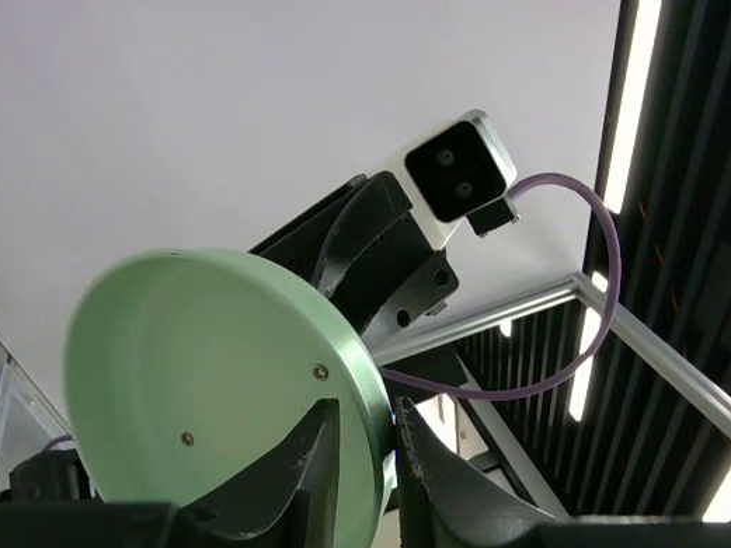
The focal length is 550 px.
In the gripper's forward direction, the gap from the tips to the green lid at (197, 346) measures 3.5 cm.
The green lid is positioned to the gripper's left.
